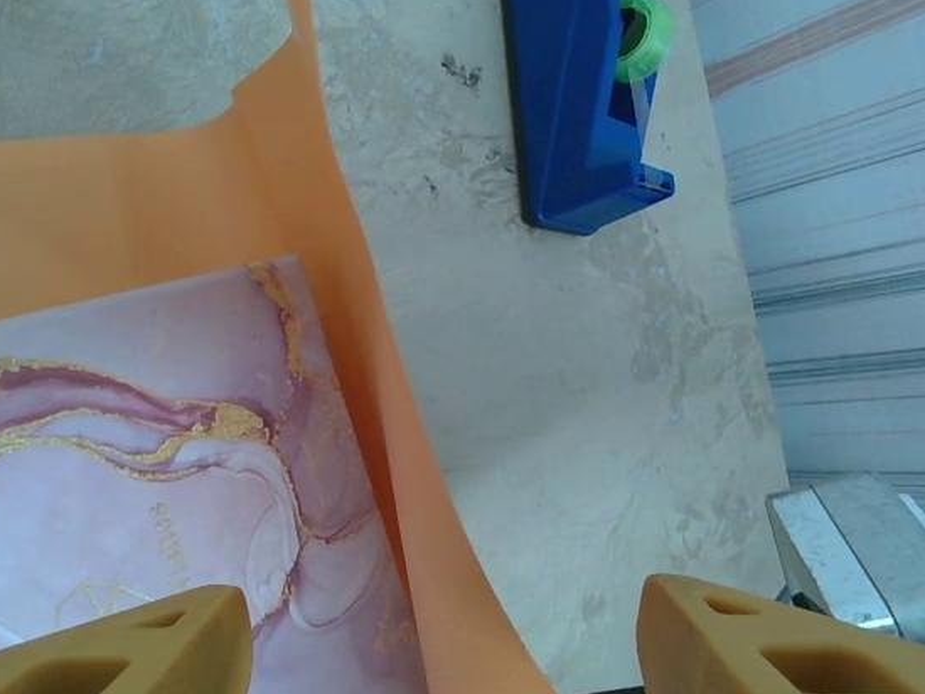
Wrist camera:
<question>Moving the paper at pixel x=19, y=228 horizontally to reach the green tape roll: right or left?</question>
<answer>right</answer>
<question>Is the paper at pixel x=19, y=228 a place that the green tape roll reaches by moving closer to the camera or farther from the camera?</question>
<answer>closer</answer>
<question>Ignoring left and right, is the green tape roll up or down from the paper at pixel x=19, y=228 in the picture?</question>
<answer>up</answer>
